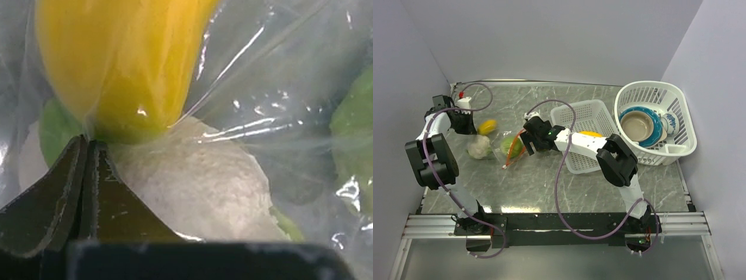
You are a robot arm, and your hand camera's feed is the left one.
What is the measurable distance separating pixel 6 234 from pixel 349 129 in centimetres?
20.1

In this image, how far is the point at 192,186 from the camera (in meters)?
0.162

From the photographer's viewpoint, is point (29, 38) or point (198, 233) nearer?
point (198, 233)

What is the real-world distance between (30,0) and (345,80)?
6.50 inches

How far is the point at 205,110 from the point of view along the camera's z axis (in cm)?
24.2

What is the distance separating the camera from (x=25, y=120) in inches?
8.00

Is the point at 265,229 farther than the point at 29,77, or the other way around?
the point at 29,77

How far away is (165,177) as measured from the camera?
0.521 ft

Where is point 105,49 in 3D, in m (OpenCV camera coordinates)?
(-0.025, -0.028, 0.140)

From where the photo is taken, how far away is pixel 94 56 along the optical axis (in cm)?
14.1

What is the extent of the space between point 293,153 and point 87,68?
15.3 cm

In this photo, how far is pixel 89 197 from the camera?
3.80 inches

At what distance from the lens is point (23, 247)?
2.64 inches

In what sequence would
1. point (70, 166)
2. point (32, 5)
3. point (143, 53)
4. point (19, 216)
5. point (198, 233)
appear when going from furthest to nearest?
point (32, 5)
point (198, 233)
point (143, 53)
point (70, 166)
point (19, 216)

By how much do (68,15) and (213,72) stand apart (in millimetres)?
105

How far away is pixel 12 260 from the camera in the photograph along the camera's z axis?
0.041 meters

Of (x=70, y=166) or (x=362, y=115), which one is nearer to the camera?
(x=70, y=166)

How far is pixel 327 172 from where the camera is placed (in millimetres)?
274

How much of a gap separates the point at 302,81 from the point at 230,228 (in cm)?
11.4

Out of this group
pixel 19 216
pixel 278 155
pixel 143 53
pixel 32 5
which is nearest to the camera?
pixel 19 216

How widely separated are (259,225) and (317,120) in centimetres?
10.8

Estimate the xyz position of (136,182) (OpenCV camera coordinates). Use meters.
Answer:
(-0.016, 0.014, 0.153)

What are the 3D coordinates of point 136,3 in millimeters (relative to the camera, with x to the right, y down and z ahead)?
(-15, -41, 137)
